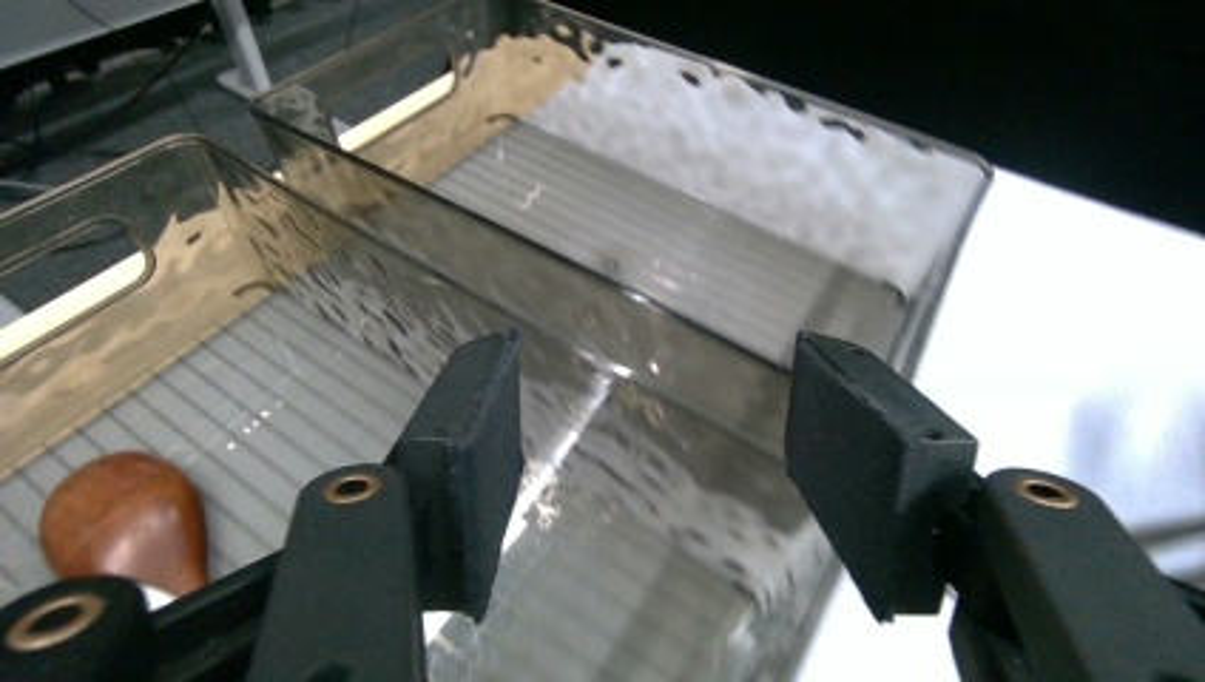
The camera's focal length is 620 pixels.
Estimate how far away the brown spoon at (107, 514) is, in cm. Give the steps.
Real size ≈ 5.0 cm
Opposite edges: (46, 504), (206, 532)
Size in the image = √((206 - 46)² + (532 - 504)²) = 162 px
Depth = focal length × real size / size in the image = 620 × 5.0 / 162 = 19.1 cm
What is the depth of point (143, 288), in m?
0.235
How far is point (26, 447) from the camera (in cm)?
21.8
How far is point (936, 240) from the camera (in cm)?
27.4
